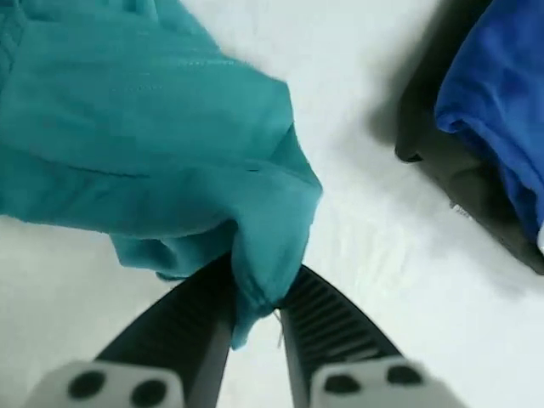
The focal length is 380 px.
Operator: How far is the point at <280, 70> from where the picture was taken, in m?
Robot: 0.194 metres
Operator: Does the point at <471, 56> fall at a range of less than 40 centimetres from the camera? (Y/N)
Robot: Y
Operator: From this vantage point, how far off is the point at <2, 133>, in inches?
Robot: 6.3 inches
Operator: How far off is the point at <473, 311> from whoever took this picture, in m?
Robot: 0.226 metres
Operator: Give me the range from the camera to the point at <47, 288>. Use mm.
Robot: 188 millimetres
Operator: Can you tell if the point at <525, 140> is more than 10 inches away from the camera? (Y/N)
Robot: N
